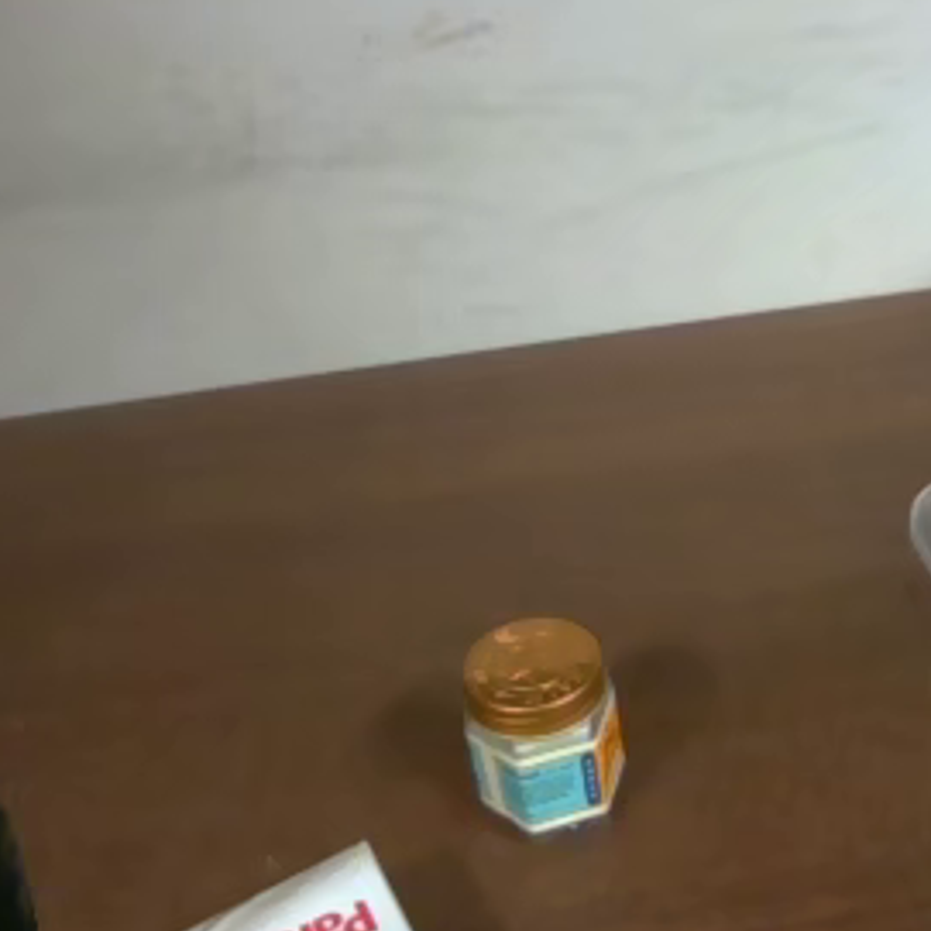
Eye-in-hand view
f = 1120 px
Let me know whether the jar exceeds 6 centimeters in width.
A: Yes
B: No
B
